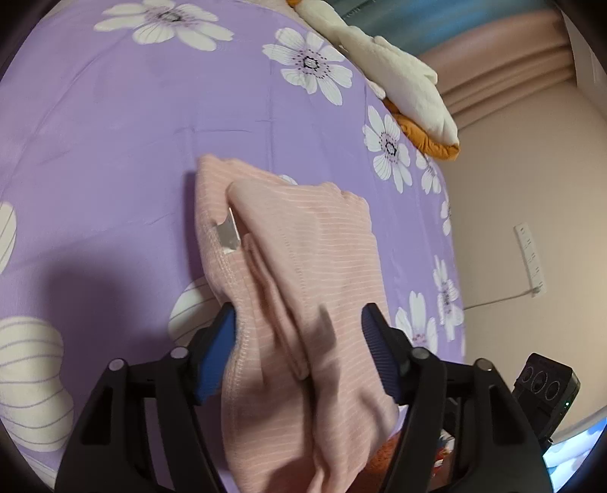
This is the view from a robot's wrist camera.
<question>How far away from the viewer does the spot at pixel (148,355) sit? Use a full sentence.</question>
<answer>The estimated depth of the spot at pixel (148,355) from the camera is 4.1 inches.</answer>
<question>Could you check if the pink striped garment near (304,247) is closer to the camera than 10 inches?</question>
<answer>Yes</answer>
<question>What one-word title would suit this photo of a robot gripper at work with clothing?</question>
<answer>Laundry</answer>
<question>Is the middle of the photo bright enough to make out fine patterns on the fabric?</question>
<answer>Yes, the light is good enough to see the thin stripes and petal lines.</answer>
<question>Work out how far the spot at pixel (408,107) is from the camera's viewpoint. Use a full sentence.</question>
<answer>The spot at pixel (408,107) lies at roughly 23.8 inches from the camera.</answer>
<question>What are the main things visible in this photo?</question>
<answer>A folded pink striped garment, a purple flowered cover, black gripper fingers, a white cloth item, an orange item, a power strip on the wall and a black device with round lenses.</answer>
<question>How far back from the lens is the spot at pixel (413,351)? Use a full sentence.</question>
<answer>The image puts the spot at pixel (413,351) at a depth of 3.0 inches.</answer>
